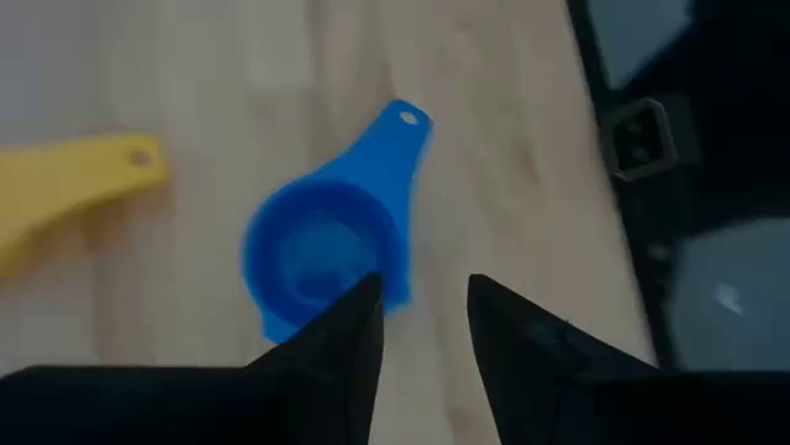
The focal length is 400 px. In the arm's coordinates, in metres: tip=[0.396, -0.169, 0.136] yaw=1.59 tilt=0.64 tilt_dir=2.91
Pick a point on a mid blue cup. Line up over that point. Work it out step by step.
Mid blue cup: at (328, 252)
Where the gripper would land: (374, 319)
Gap right in the picture ≈ -0.028 m
Gap up in the picture ≈ 0.037 m
Picture right, in the arm's axes = (cos(yaw), sin(yaw)) = (cos(1.59), sin(1.59)) = (-0.019, 1.000)
Picture up, in the arm's axes = (-sin(yaw), cos(yaw)) = (-1.000, -0.019)
Move = gap right · picture right + gap up · picture up = -0.028 · (-0.019, 1.000) + 0.037 · (-1.000, -0.019) = (-0.036, -0.029) m
Target = tip + move = (0.396, -0.169) + (-0.036, -0.029) = (0.360, -0.198) m
Length of the move = √((-0.036)² + (-0.029)²) = 0.046 m
Already lined up (within 0.02 m)? 0.046 ≥ 0.02, so no
